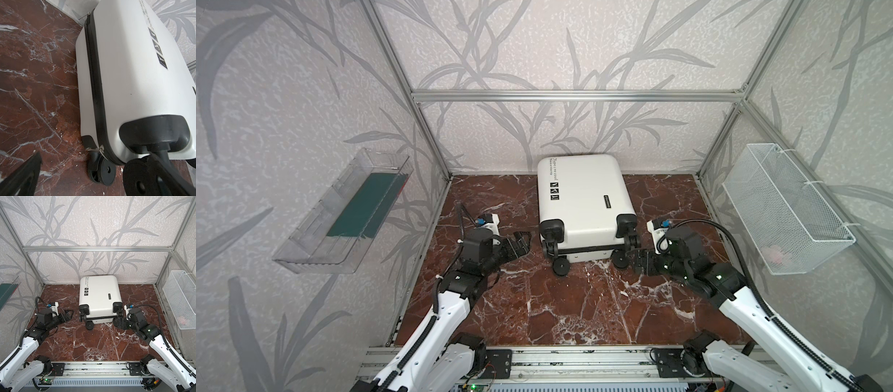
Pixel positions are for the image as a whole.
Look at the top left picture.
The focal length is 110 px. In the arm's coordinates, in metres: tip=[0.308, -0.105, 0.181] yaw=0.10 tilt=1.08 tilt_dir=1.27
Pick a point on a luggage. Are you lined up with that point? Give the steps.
Luggage: at (133, 76)
Spot straight below the gripper: (41, 160)
Offset right in the image ≈ 0.059 m
Offset up in the image ≈ 0.101 m
Image right, in the arm's axes = (cos(yaw), sin(yaw)) = (cos(0.10), sin(0.10)) = (0.995, 0.100)
Image up, in the arm's axes = (-sin(yaw), cos(yaw)) = (-0.100, 0.995)
Move = offset right × image right + offset up × image up = 0.059 × (0.995, 0.100) + 0.101 × (-0.100, 0.995) = (0.049, 0.106) m
Goal = tip + move = (0.308, -0.105) + (0.049, 0.106) = (0.357, 0.001) m
Distance to move = √(0.049² + 0.106²) = 0.117 m
Lined up (within 0.02 m)? 0.117 ≥ 0.02, so no
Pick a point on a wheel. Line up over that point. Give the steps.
Wheel: at (105, 169)
Spot straight below the gripper: (41, 160)
Offset right in the image ≈ 0.123 m
Offset up in the image ≈ -0.017 m
Image right, in the arm's axes = (cos(yaw), sin(yaw)) = (cos(0.10), sin(0.10)) = (0.995, 0.100)
Image up, in the arm's axes = (-sin(yaw), cos(yaw)) = (-0.100, 0.995)
Move = offset right × image right + offset up × image up = 0.123 × (0.995, 0.100) + (-0.017) × (-0.100, 0.995) = (0.124, -0.005) m
Goal = tip + move = (0.308, -0.105) + (0.124, -0.005) = (0.432, -0.110) m
Distance to move = √(0.124² + (-0.005)²) = 0.124 m
Lined up before moving (within 0.02 m)? 0.124 ≥ 0.02, so no
